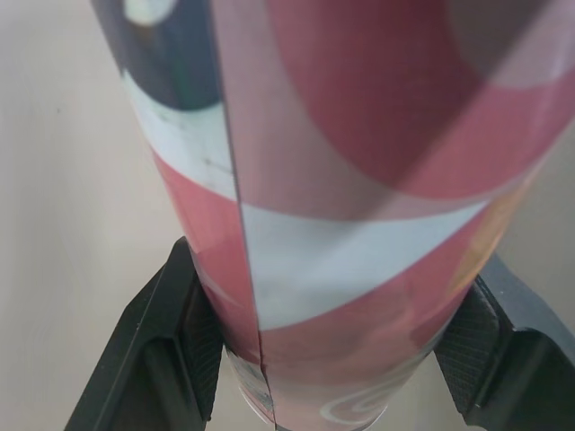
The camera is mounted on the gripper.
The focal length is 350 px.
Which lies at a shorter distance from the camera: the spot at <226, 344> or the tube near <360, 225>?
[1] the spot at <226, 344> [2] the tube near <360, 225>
[2] the tube near <360, 225>
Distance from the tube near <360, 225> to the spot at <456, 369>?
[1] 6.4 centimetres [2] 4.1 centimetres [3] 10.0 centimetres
[2] 4.1 centimetres
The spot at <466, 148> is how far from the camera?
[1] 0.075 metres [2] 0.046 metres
[2] 0.046 metres
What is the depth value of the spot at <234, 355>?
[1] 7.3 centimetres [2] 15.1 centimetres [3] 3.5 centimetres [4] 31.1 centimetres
[1] 7.3 centimetres
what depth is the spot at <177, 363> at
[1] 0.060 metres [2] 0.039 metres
[1] 0.060 metres
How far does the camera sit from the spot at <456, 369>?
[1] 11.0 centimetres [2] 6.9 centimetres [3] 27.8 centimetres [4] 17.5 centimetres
[2] 6.9 centimetres
